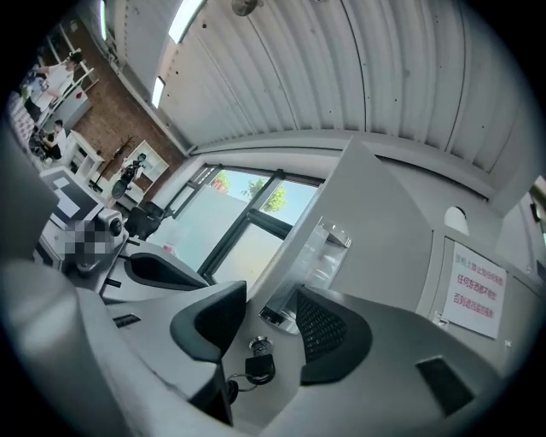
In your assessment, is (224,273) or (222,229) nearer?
(224,273)

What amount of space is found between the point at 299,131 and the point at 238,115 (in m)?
0.970

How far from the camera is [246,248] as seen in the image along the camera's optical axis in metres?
1.198

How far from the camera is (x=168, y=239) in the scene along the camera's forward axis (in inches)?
38.39

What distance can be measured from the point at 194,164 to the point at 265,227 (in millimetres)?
3010

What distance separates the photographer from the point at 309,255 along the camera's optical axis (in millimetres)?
106

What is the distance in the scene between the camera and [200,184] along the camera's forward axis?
2.467m

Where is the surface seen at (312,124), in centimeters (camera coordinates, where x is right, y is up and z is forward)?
(40.7, 95.3, 110.7)

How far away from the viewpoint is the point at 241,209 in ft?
5.150

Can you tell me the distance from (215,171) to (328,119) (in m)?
2.329

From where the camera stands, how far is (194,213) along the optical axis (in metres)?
2.018

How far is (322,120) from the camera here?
103.0cm

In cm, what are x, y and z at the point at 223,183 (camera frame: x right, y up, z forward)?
(-88.2, 63.0, 218.4)

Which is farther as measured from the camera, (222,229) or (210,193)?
(210,193)

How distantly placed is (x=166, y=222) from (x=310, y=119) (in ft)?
5.675

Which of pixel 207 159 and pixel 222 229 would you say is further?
pixel 207 159

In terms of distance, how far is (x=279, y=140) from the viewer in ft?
4.287
